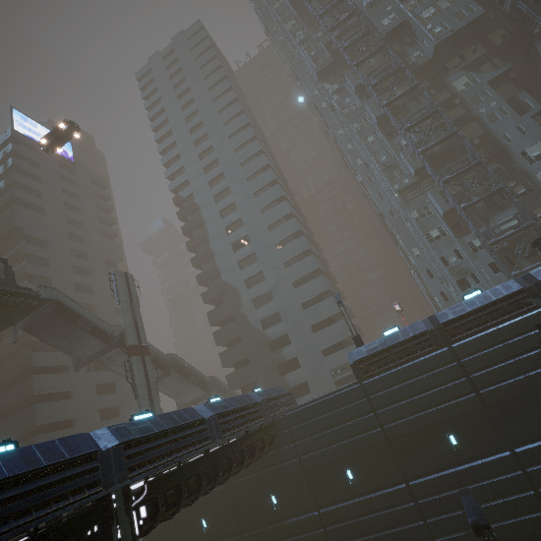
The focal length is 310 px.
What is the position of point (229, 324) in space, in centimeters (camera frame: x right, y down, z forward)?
(-539, 718, 4233)

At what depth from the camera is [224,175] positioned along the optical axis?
48833 mm

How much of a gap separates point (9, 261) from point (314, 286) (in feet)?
131

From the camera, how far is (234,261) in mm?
44348

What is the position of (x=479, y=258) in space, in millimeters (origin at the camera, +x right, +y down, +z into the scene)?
(21550, -1270, 31874)

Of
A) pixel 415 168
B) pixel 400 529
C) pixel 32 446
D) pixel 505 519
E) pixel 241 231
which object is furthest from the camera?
pixel 241 231

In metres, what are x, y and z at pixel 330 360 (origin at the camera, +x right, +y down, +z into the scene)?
(6.94, 10.23, 35.66)

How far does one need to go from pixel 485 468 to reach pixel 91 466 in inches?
764

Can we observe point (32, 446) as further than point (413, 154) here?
No

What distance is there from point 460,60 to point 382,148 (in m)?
13.6

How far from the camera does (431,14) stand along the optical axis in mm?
37422

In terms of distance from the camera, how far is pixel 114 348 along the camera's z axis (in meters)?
29.9

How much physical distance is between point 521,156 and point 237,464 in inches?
1542

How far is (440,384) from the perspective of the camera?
1887 centimetres

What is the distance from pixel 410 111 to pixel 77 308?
136 feet

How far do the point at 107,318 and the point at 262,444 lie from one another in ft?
119

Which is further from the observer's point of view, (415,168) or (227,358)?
(227,358)

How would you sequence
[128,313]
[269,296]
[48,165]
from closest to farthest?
[128,313] < [269,296] < [48,165]

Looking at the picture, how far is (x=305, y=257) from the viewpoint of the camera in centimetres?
4227

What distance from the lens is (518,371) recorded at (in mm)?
17409

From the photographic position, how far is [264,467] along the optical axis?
22.1 meters

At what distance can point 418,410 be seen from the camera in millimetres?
18995
